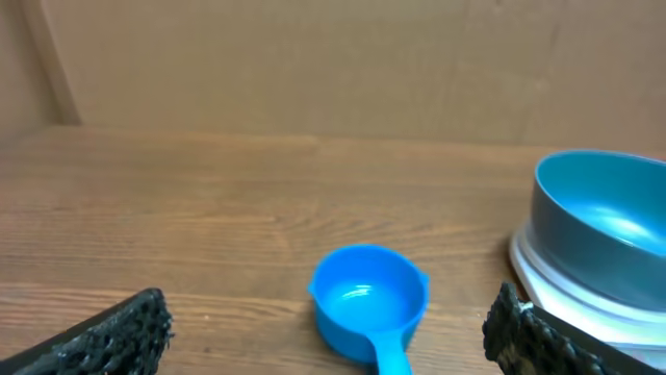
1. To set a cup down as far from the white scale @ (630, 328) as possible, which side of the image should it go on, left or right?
left
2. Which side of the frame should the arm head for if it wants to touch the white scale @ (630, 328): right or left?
right
